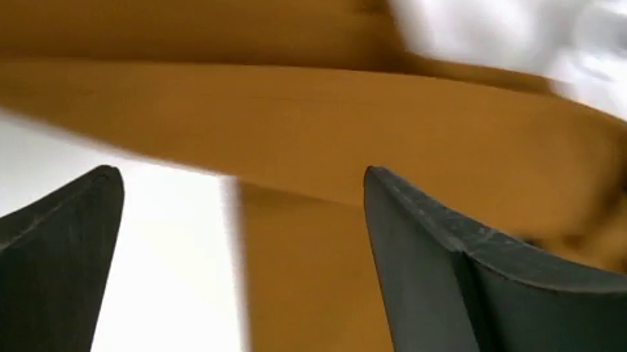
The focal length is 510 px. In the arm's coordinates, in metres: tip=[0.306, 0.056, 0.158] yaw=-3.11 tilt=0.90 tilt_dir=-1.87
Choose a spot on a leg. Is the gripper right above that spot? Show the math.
Leg: pixel (232, 100)
Going straight down, the gripper lands at: (155, 138)
Offset right in the picture ≈ 0.043 m
Offset up in the picture ≈ 0.020 m
Picture right, in the arm's axes = (cos(yaw), sin(yaw)) = (cos(-3.11), sin(-3.11)) = (-1.000, -0.032)
Picture up, in the arm's axes = (-sin(yaw), cos(yaw)) = (0.032, -1.000)
Move = offset right * picture right + offset up * picture up = 0.043 * (-1.000, -0.032) + 0.020 * (0.032, -1.000) = (-0.042, -0.021) m
Goal = tip + move = (0.306, 0.056) + (-0.042, -0.021) = (0.264, 0.035) m
Length of the move = sqrt((-0.042)^2 + (-0.021)^2) = 0.047 m
Lined up (within 0.02 m)? 0.047 >= 0.02, so no
